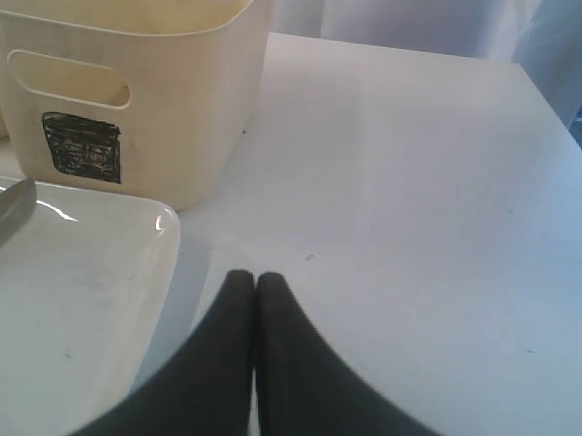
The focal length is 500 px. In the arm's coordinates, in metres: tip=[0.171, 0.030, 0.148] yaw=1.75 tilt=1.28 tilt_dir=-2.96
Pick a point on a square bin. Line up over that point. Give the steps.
Square bin: at (133, 78)
Spot straight below the gripper: below the image
Offset right in the image ≈ -0.070 m
Offset up in the image ≈ 0.196 m
Image right, in the arm's axes = (cos(yaw), sin(yaw)) = (cos(1.75), sin(1.75)) = (-0.178, 0.984)
Image up, in the arm's axes = (-sin(yaw), cos(yaw)) = (-0.984, -0.178)
Move = offset right × image right + offset up × image up = -0.070 × (-0.178, 0.984) + 0.196 × (-0.984, -0.178) = (-0.180, -0.104) m
New position = tip + move = (0.171, 0.030) + (-0.180, -0.104) = (-0.009, -0.074) m
Length of the move = √((-0.180)² + (-0.104)²) = 0.208 m
Lined up already (within 0.02 m)? 0.208 ≥ 0.02, so no
